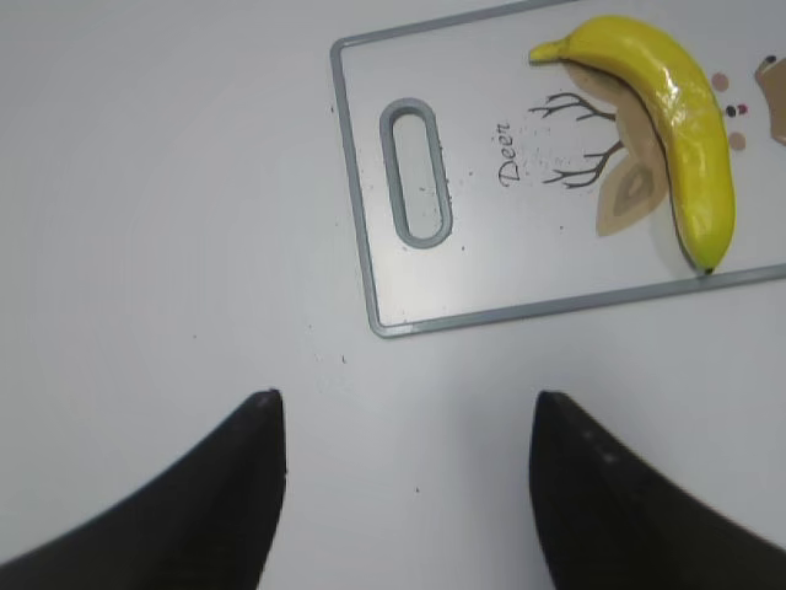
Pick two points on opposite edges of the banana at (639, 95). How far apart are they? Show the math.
Real size ≈ 15.4 cm
Endpoints: (583, 25), (734, 212)
Size in pixels = √((734 - 583)² + (212 - 25)²) = 240 px
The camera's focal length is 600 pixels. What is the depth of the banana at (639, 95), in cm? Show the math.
Distance = focal length · real size / size in pixels = 600 · 15.4 / 240 = 38.5 cm
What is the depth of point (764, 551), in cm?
6.9
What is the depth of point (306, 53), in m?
0.453
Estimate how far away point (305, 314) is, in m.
0.422
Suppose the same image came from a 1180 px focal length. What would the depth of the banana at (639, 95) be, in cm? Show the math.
Distance = focal length · real size / size in pixels = 1180 · 15.4 / 240 = 75.7 cm
